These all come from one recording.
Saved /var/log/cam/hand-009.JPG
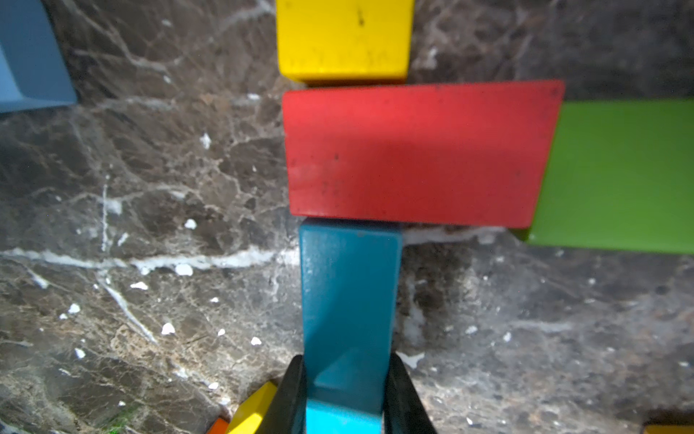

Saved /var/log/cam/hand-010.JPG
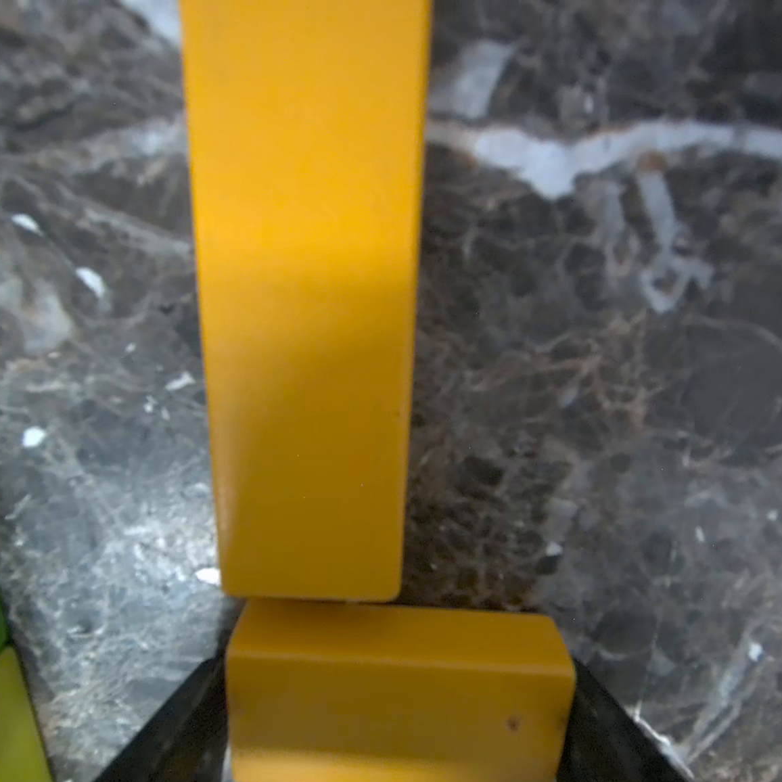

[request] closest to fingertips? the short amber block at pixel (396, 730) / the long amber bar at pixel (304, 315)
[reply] short amber block
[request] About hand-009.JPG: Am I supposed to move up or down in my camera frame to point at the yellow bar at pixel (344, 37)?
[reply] up
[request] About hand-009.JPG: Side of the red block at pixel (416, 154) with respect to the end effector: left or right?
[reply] right
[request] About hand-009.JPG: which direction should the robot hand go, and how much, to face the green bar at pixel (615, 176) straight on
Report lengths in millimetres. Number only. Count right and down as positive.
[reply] (57, -73)
